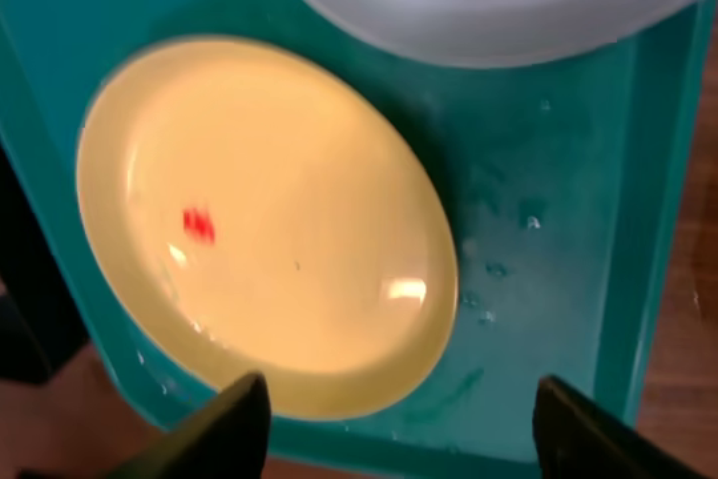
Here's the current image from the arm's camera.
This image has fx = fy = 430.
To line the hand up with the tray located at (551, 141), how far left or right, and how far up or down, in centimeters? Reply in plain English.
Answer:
Depth aside, aligning with the tray needs a move of 5.6 cm to the right and 3.7 cm up.
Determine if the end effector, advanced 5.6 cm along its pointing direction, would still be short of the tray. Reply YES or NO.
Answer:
YES
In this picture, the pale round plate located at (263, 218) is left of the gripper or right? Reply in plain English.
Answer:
In the photo, the pale round plate is found to the left of the gripper.
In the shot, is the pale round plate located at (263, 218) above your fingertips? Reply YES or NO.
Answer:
YES.
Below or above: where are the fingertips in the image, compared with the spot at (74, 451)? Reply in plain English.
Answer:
In the image, the fingertips are above the spot at (74, 451).
